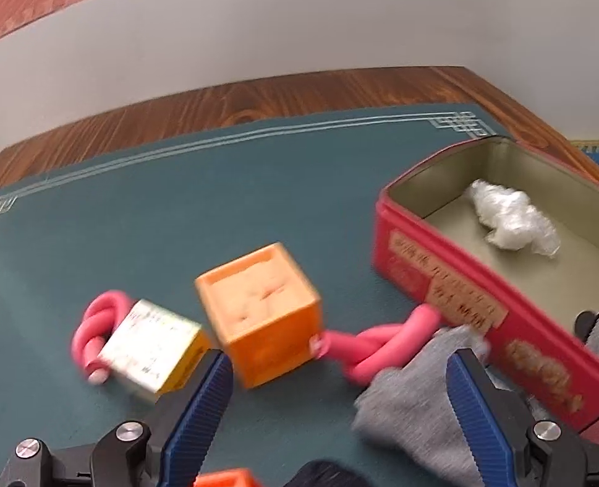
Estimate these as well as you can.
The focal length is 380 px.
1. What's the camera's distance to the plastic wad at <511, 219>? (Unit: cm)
About 26 cm
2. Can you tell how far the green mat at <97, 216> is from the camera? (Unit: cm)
About 37 cm
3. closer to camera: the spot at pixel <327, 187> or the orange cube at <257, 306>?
The orange cube at <257, 306>
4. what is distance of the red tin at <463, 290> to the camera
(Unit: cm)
About 21 cm
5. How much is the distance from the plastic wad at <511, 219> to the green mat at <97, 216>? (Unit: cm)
About 39 cm
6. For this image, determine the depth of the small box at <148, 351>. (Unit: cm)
About 19 cm
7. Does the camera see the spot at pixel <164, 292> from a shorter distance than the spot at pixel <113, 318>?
Nope
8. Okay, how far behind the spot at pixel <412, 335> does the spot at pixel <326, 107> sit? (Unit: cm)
About 32 cm
